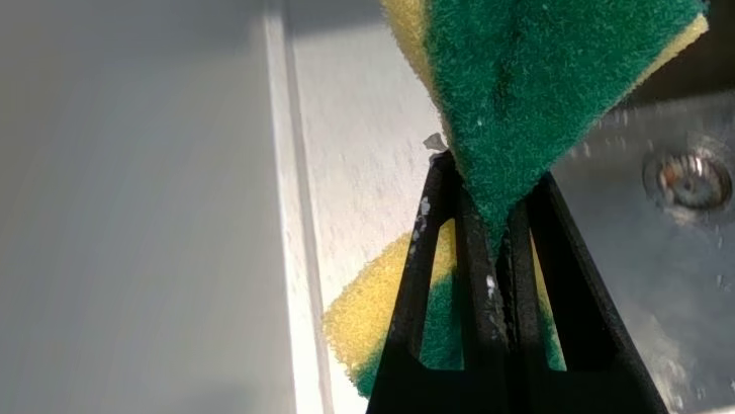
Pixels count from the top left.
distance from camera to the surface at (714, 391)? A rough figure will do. 60 cm
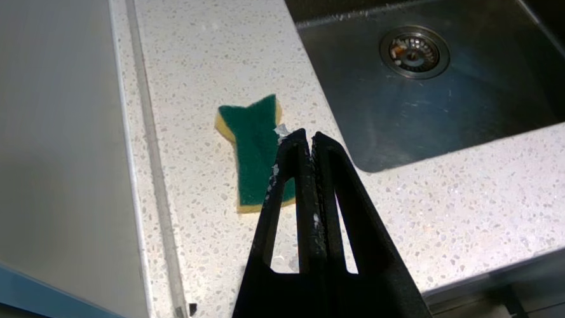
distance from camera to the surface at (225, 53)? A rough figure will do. 41 cm
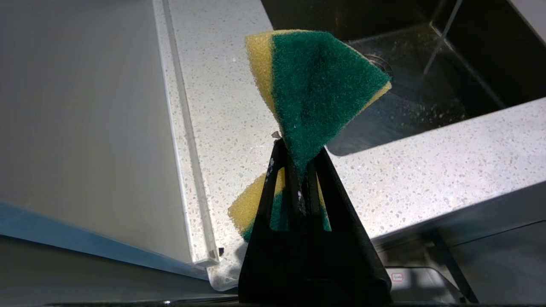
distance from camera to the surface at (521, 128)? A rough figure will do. 35 cm
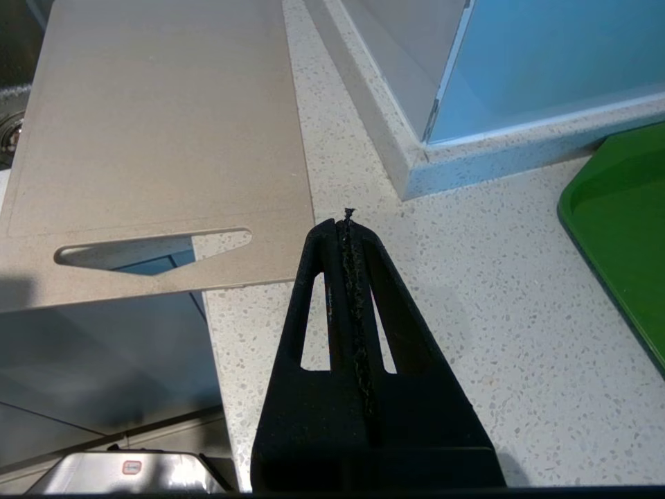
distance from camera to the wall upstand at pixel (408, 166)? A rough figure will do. 35 cm
